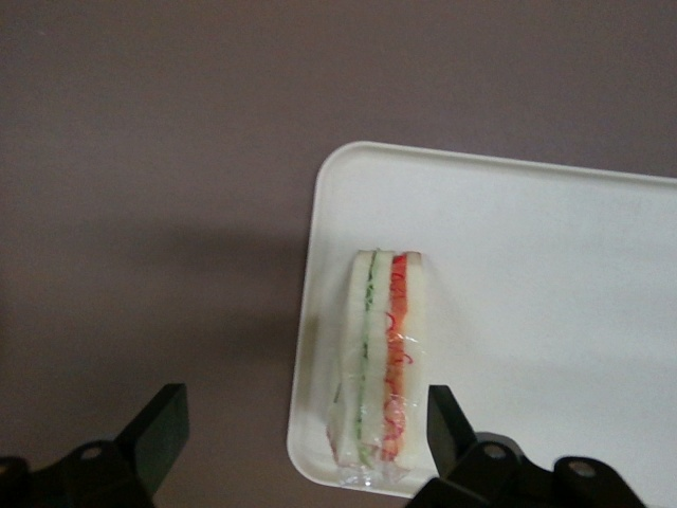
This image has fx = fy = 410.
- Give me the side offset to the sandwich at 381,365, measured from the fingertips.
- right: 0.037 meters
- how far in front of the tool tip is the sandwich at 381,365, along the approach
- 0.080 meters
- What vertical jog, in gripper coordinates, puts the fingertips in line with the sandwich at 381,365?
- down: 0.025 meters
